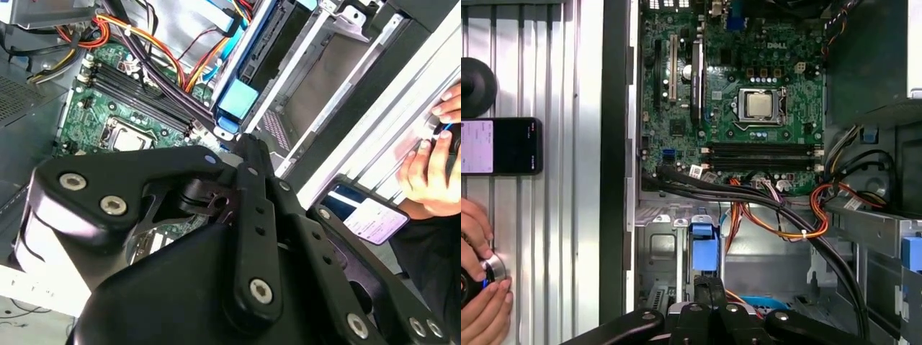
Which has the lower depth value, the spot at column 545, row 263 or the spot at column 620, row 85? The spot at column 620, row 85 is in front.
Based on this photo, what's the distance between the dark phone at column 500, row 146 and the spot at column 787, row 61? Close to 40.6cm.
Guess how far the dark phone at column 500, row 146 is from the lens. Roughly 38.5cm from the viewpoint.
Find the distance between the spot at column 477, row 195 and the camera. Somewhere near 39.8cm.
